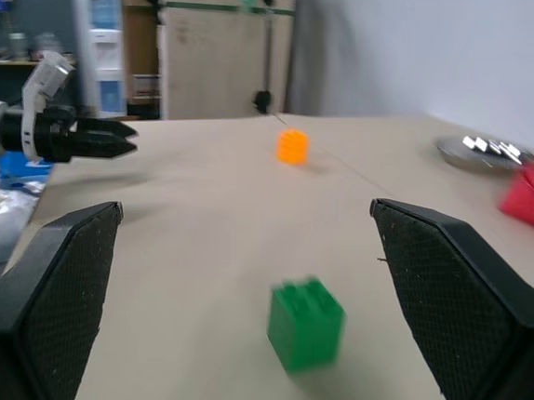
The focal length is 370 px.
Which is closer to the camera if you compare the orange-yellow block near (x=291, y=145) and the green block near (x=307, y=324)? green block
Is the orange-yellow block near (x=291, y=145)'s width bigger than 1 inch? Yes
